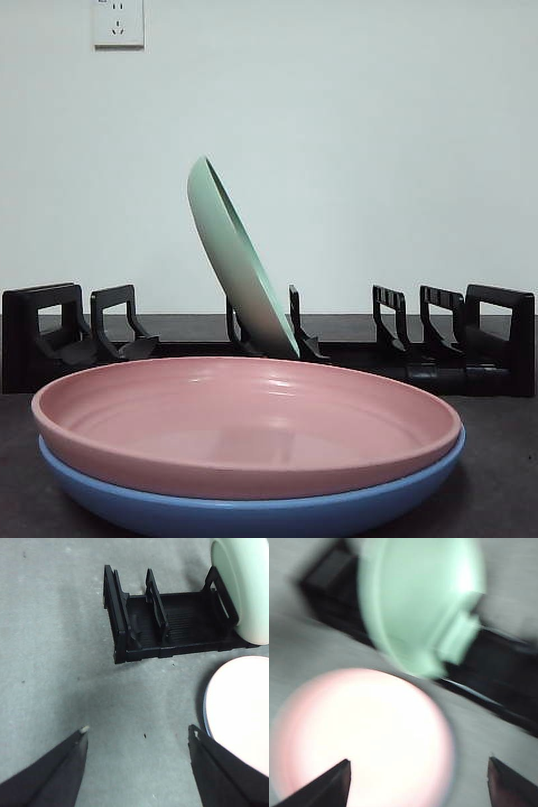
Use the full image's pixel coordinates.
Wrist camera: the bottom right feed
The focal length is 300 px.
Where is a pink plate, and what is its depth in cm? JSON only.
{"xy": [360, 749], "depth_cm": 38.5}
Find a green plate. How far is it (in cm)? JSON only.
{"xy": [420, 599], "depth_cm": 37.1}
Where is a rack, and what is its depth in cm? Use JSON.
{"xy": [527, 689], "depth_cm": 38.8}
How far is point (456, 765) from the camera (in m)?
0.377
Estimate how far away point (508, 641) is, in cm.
43.3
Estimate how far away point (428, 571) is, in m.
0.369
